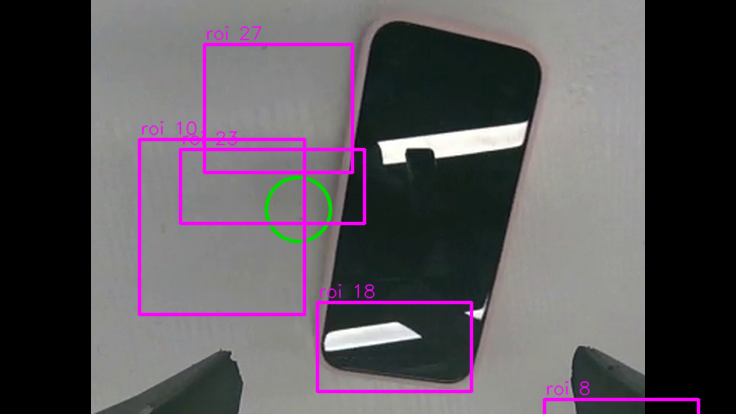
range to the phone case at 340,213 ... 24.4 centimeters
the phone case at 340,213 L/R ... left
